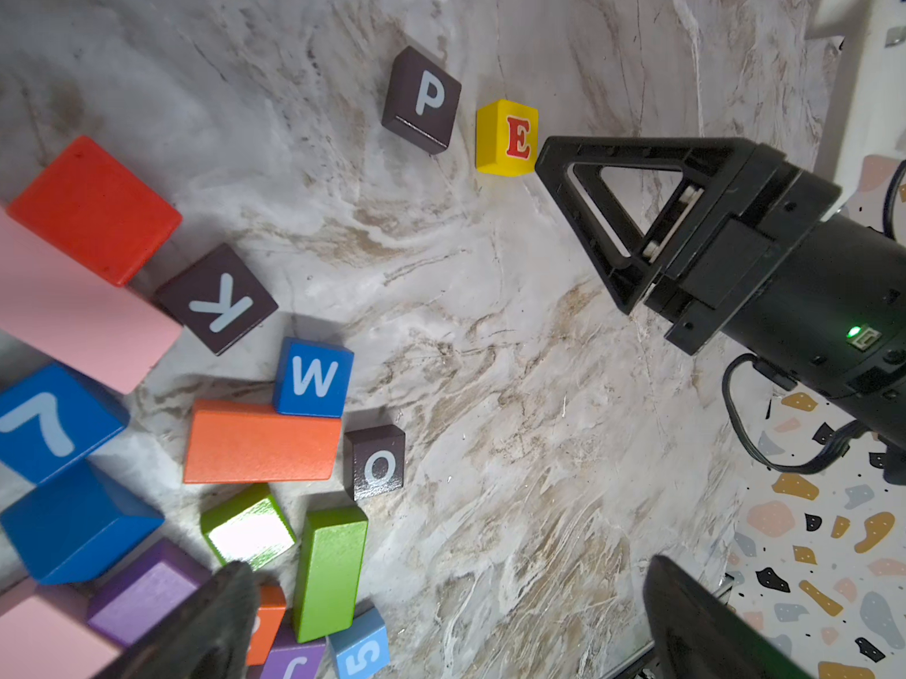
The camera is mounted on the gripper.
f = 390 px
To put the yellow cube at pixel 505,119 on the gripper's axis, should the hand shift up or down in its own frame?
up

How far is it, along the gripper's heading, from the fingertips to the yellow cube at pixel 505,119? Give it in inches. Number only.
6.5

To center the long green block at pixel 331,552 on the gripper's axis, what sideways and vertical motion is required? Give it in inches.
left 2.3, then down 3.2

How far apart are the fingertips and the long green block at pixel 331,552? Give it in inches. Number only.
4.9

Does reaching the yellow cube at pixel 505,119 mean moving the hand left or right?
right

